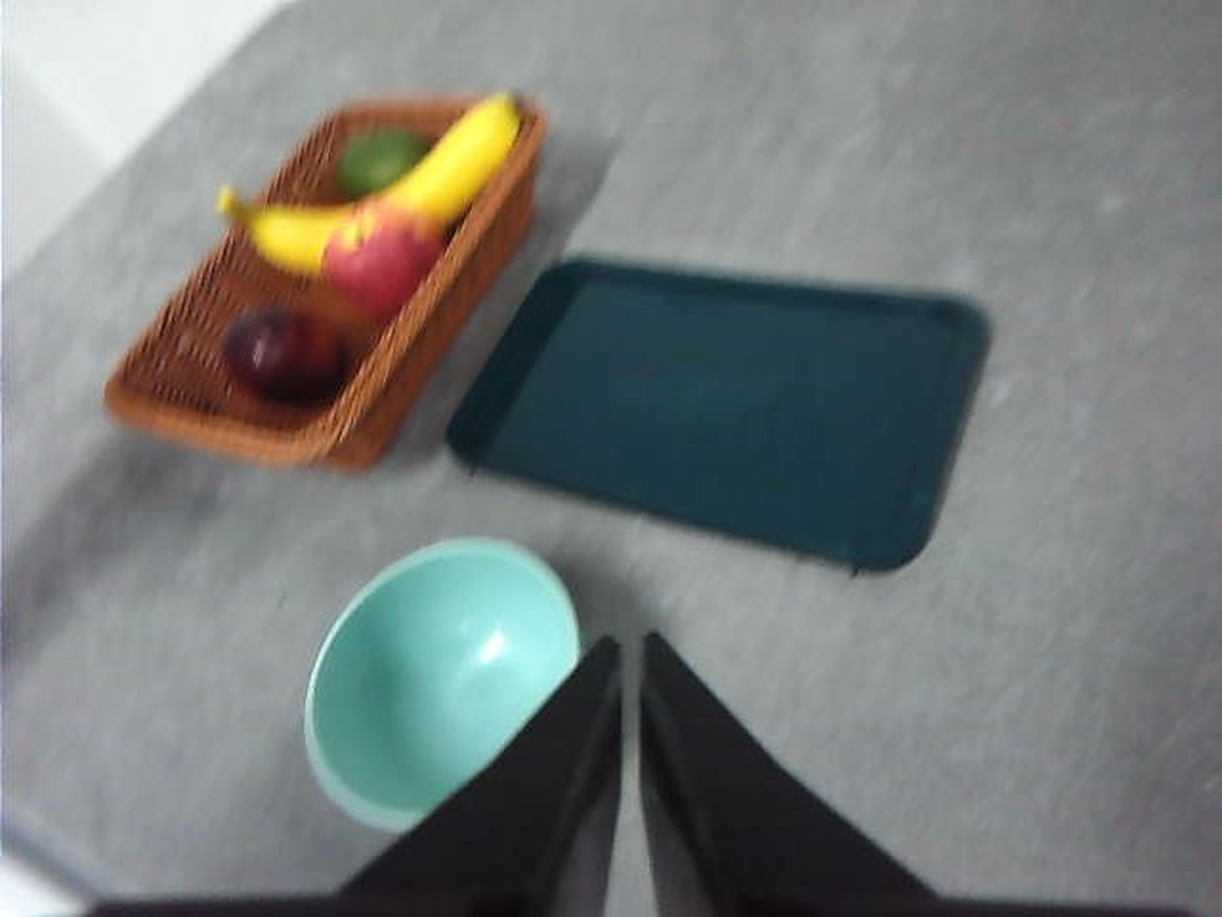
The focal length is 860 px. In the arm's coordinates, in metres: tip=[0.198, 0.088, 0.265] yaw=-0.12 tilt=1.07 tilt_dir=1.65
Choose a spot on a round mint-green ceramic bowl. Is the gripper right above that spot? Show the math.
Round mint-green ceramic bowl: pixel (455, 644)
Where the gripper would land: below the picture
Offset right in the picture: about -0.159 m
Offset up in the picture: about 0.126 m
Picture right, in the arm's axes = (cos(yaw), sin(yaw)) = (cos(-0.12), sin(-0.12)) = (0.993, -0.120)
Picture up, in the arm's axes = (-sin(yaw), cos(yaw)) = (0.120, 0.993)
Move = offset right * picture right + offset up * picture up = -0.159 * (0.993, -0.120) + 0.126 * (0.120, 0.993) = (-0.143, 0.144) m
Target = tip + move = (0.198, 0.088) + (-0.143, 0.144) = (0.055, 0.232) m
Length of the move = sqrt((-0.143)^2 + 0.144^2) = 0.203 m
Lined up (within 0.02 m)? 0.203 >= 0.02, so no
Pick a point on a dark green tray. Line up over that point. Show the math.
Dark green tray: pixel (787, 415)
Where the gripper would land: below the picture
Offset right in the picture: about 0.007 m
Offset up in the picture: about 0.232 m
Picture right, in the arm's axes = (cos(yaw), sin(yaw)) = (cos(-0.12), sin(-0.12)) = (0.993, -0.120)
Picture up, in the arm's axes = (-sin(yaw), cos(yaw)) = (0.120, 0.993)
Move = offset right * picture right + offset up * picture up = 0.007 * (0.993, -0.120) + 0.232 * (0.120, 0.993) = (0.035, 0.230) m
Target = tip + move = (0.198, 0.088) + (0.035, 0.230) = (0.233, 0.318) m
Length of the move = sqrt(0.035^2 + 0.230^2) = 0.233 m
Lined up before moving (within 0.02 m)? 0.233 >= 0.02, so no
